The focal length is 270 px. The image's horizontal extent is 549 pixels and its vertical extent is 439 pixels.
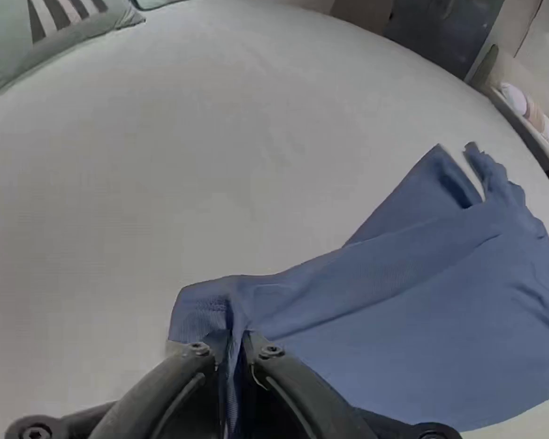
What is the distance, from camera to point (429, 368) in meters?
0.160

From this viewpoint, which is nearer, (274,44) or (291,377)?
(291,377)

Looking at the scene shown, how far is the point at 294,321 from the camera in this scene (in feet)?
0.506

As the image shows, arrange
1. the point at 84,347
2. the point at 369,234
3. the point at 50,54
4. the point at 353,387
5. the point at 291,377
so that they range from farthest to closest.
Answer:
the point at 50,54 → the point at 369,234 → the point at 353,387 → the point at 84,347 → the point at 291,377

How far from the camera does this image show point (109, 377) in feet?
0.361

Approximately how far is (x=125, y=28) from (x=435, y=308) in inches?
26.98

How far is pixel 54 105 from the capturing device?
223 millimetres

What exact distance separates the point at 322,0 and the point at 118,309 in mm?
2797

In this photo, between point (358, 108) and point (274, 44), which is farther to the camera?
point (274, 44)

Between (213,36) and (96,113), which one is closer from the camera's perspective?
(96,113)

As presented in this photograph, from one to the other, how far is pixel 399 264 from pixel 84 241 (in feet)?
0.769

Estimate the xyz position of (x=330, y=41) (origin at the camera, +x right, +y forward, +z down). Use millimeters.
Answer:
(162, 605, -472)

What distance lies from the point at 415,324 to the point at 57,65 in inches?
21.99

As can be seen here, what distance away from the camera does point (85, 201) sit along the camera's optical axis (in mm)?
168

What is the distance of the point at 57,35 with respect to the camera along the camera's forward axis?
0.263 m

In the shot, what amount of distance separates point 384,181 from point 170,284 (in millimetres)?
229

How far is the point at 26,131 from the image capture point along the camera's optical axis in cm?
19.1

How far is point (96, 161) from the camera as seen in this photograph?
0.192 m

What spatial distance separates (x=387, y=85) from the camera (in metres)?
0.485

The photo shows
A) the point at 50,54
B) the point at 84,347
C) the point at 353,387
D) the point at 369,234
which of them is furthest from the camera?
the point at 50,54

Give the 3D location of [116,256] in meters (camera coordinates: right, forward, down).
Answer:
(-0.103, 0.153, 0.025)

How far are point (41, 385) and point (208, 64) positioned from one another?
0.415 metres

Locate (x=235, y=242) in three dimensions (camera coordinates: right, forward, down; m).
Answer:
(-0.027, 0.183, 0.016)
